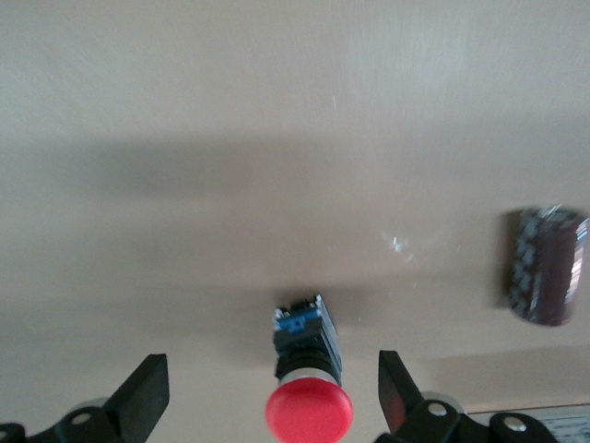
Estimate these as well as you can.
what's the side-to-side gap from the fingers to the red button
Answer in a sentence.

Measured left/right from the fingertips, the red button sits 1.5 cm to the right.

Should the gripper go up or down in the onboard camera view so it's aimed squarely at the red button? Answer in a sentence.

Per the wrist feed, pointing the jaws at the red button needs a move down.

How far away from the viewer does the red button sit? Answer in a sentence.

Looking through the camera, the red button is about 15.0 cm away.

